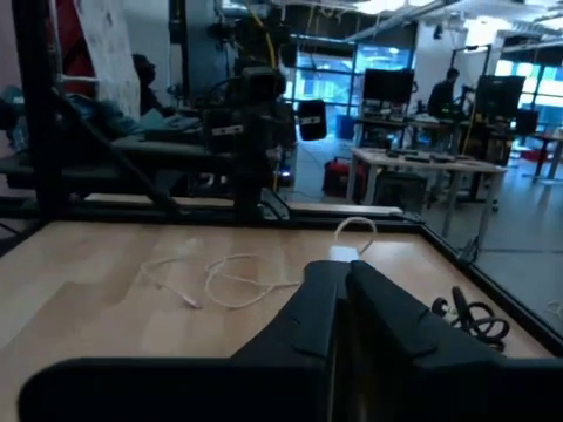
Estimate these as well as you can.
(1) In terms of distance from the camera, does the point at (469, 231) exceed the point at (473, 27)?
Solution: No.
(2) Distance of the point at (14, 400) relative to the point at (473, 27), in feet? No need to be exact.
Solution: 20
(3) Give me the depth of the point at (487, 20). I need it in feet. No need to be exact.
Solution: 16
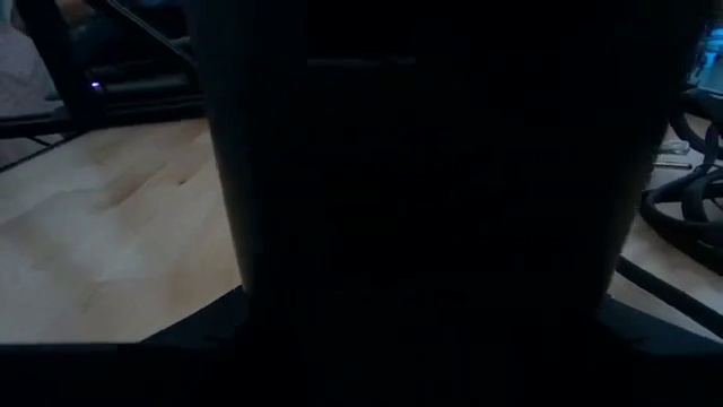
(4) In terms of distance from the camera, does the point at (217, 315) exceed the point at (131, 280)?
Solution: No.
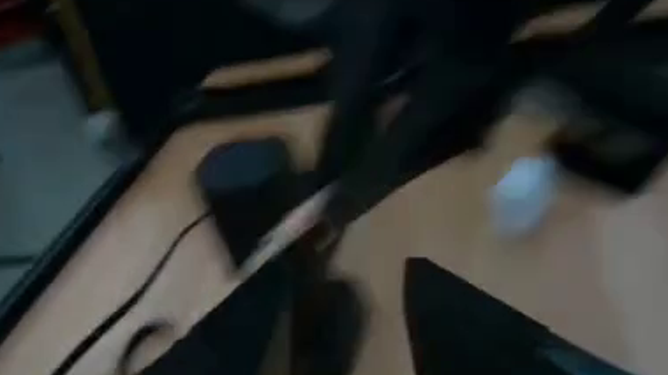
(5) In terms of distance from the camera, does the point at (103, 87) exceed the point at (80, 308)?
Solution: Yes.
